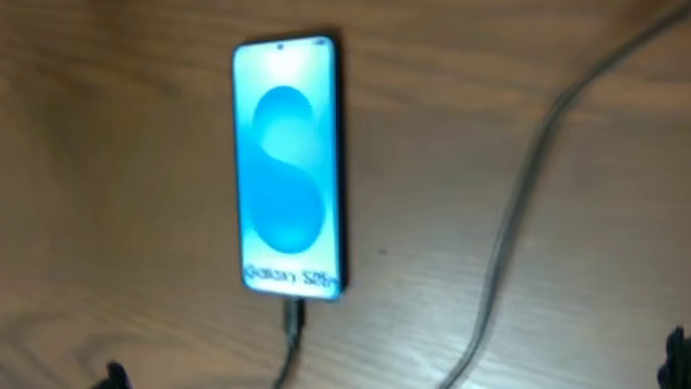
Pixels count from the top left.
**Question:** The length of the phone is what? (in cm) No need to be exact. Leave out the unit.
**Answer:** 16

